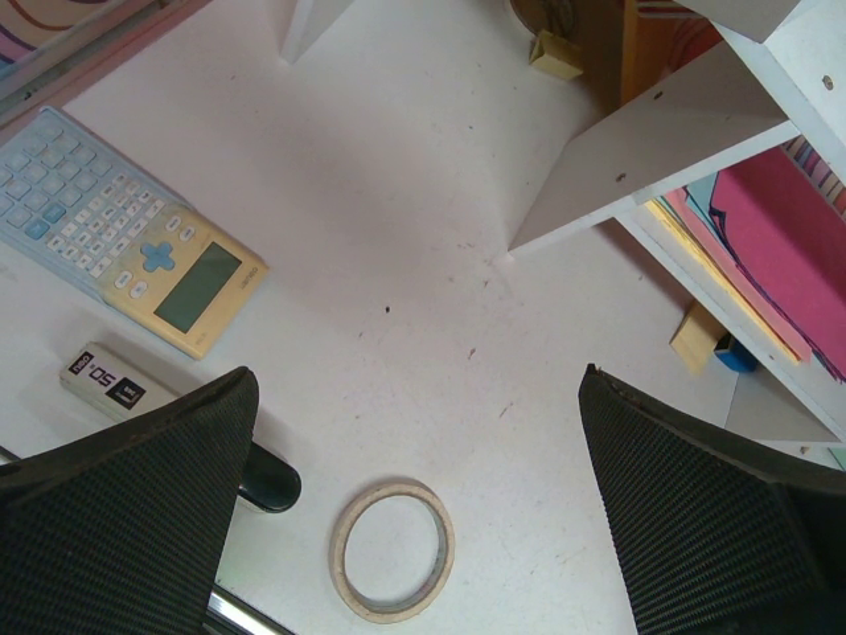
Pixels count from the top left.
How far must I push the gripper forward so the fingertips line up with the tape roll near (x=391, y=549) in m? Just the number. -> 0.027
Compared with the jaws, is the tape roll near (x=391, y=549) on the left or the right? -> left
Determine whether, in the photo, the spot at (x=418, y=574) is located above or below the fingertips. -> below
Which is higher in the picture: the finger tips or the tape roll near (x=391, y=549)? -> the finger tips
